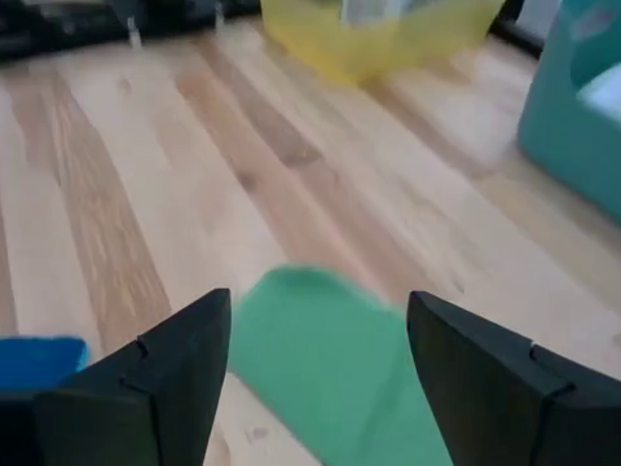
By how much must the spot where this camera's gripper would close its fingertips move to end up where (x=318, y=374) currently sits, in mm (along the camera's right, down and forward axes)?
(2, 64, 138)

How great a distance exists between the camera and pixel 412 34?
461 millimetres

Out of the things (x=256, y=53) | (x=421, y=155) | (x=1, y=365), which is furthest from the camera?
(x=256, y=53)

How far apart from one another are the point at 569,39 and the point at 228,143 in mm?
277

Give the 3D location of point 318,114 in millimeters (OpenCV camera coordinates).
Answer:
(8, -118, 422)

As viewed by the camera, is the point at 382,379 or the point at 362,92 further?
the point at 362,92

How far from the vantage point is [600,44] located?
399 mm

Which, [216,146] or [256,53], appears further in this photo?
[256,53]

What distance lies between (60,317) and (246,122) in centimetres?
24.1

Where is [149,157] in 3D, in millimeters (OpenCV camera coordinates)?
(-142, -67, 362)

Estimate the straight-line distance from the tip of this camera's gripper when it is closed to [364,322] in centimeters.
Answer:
17.0

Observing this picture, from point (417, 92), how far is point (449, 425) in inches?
16.86

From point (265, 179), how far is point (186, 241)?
8.9 centimetres

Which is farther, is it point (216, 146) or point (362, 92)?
point (362, 92)

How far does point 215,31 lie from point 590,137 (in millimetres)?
426

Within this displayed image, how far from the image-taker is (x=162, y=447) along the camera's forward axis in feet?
0.202

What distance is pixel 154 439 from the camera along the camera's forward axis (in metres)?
0.059

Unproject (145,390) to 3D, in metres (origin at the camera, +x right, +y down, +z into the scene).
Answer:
(-0.023, 0.022, 0.057)

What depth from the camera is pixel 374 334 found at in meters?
0.268

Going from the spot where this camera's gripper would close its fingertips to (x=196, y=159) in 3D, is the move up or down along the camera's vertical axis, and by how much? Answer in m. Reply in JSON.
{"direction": "up", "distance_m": 0.084}

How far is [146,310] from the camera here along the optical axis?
0.265 meters

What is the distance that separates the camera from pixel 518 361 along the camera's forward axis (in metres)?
0.070

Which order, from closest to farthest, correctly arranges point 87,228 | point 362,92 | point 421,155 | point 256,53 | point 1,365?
1. point 1,365
2. point 87,228
3. point 421,155
4. point 362,92
5. point 256,53

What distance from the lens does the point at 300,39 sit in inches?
18.80

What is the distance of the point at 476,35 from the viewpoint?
1.755 ft

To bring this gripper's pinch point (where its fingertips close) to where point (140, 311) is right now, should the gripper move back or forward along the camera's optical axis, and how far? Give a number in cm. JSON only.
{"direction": "forward", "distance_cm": 15.4}

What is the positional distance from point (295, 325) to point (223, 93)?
0.278 metres
